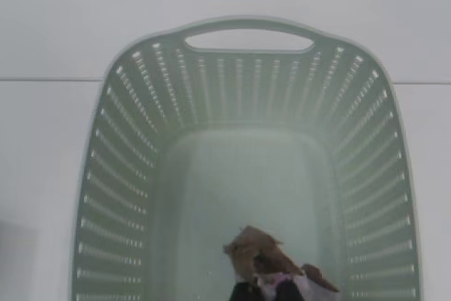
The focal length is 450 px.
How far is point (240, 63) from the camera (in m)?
0.257
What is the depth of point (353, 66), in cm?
24.6
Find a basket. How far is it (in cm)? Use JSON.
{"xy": [111, 275], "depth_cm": 23.4}
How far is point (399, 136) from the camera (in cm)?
22.9
